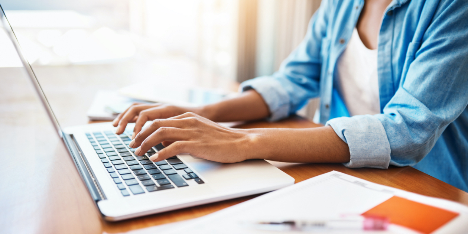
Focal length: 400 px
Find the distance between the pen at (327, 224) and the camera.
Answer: 423 mm
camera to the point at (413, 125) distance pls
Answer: 639 mm
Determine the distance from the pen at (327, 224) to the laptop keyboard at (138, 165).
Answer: 284 mm
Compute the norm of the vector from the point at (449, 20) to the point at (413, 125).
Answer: 185 mm
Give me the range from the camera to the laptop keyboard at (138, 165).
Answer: 576 mm
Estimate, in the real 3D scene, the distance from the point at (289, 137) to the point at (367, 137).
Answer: 121 mm
